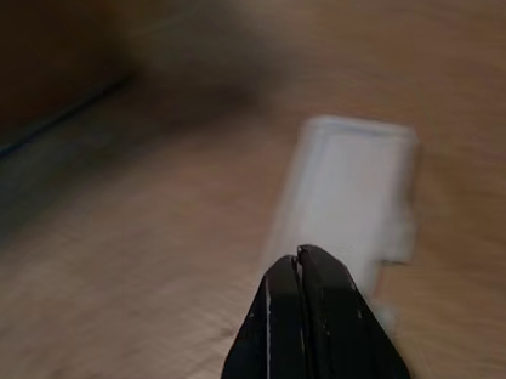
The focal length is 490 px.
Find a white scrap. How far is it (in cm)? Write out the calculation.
Location: (350, 190)
Edge pixels: (284, 185), (412, 218)
Size in pixels = √((412 - 284)² + (218 - 185)²) = 132 px
Real size ≈ 3.2 cm
Depth = focal length × real size / size in pixels = 490 × 3.2 / 132 = 11.9 cm
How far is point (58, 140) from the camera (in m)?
0.143
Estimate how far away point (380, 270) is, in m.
0.106
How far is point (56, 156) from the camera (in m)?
0.141
